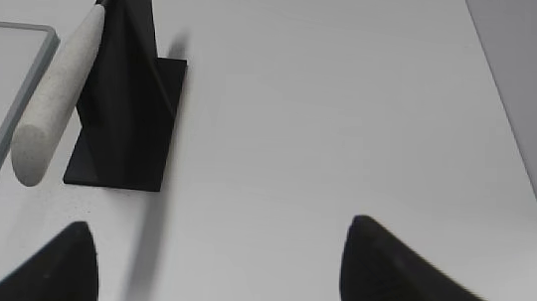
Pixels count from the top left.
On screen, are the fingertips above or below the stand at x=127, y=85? below
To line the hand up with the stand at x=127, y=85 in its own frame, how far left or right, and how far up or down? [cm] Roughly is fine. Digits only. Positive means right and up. -7, -3
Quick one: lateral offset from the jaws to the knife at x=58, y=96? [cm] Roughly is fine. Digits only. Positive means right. -8
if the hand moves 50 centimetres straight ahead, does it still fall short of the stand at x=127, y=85 no
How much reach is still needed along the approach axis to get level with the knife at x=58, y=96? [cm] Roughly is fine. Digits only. 14
